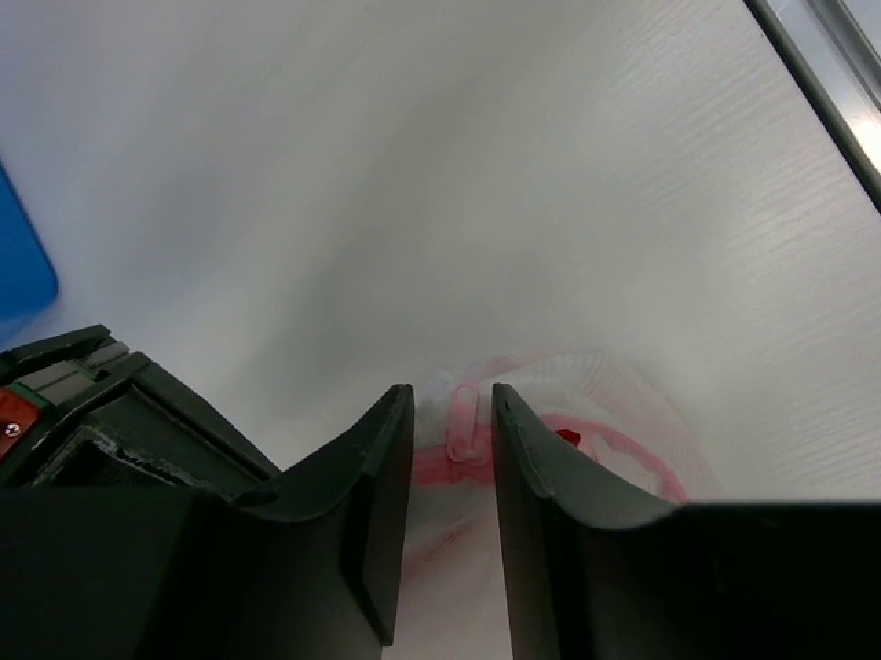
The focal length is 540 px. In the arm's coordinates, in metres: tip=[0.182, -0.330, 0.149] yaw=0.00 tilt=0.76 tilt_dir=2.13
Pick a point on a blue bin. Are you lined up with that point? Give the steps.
Blue bin: at (29, 282)
Where the gripper would land if it went straight down: (575, 310)
Gap right in the image ~ -0.405 m
Gap up in the image ~ -0.006 m (measured parallel to the ground, though from here the point appears above the landing spot)
Image right, in the arm's axes = (cos(yaw), sin(yaw)) = (cos(0.00), sin(0.00)) = (1.000, 0.000)
Image up, in the arm's axes = (-sin(yaw), cos(yaw)) = (0.000, 1.000)
Move = gap right * image right + gap up * image up = -0.405 * (1.000, 0.000) + (-0.006) * (0.000, 1.000) = (-0.405, -0.006) m
New position = tip + move = (0.182, -0.330) + (-0.405, -0.006) = (-0.223, -0.336) m
Distance to move = sqrt((-0.405)**2 + (-0.006)**2) = 0.405 m
Lined up (within 0.02 m)? 0.405 >= 0.02, so no
